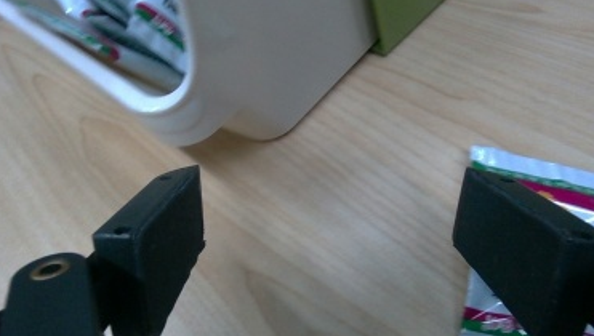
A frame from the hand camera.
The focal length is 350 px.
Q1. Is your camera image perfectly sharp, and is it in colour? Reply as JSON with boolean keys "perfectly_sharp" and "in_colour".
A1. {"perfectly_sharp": false, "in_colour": true}

Q2. What distance separates the white tub at x=276, y=53 from the camera, in inches?
A2. 5.0

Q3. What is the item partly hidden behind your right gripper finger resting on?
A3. the wood-grain surface

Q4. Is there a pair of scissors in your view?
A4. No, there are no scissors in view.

